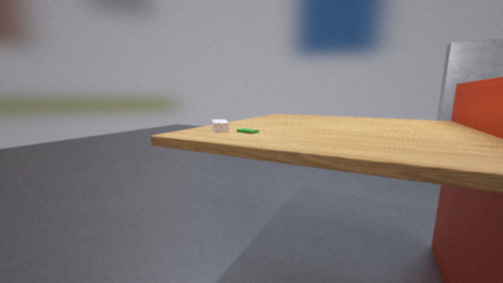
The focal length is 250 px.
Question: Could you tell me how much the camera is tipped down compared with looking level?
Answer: 11 deg

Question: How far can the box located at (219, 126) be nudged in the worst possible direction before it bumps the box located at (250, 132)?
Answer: 1.0 inches

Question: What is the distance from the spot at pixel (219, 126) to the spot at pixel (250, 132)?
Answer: 3.9 inches

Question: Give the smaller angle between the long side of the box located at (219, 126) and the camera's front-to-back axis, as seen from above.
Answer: 13 deg

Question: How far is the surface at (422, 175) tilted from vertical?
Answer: 0 deg

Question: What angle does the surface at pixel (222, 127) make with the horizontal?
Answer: 90 deg

